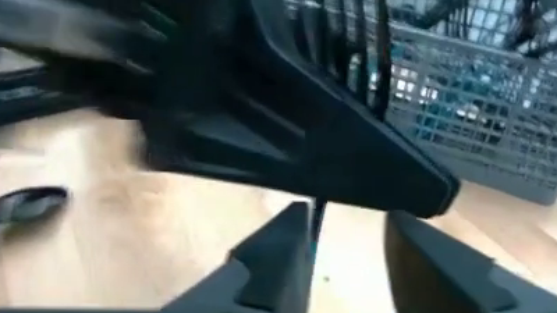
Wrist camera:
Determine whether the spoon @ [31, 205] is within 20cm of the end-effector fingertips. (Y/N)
N
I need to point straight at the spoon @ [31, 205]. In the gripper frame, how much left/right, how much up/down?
left 22.2cm; down 11.1cm
